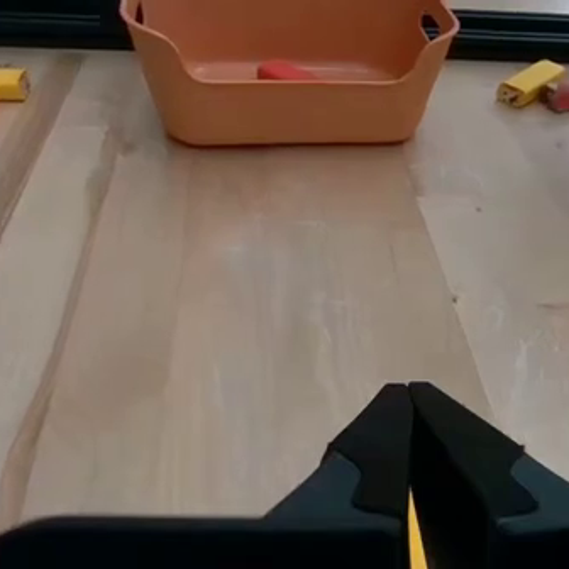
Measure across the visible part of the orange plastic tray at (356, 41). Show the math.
Real span ≈ 18.0 cm
Edges: (144, 72), (439, 72)
Apparent span = 439 − 144 = 295 px
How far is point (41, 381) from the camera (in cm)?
23.1
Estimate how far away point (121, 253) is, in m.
0.288
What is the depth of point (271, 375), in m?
0.244
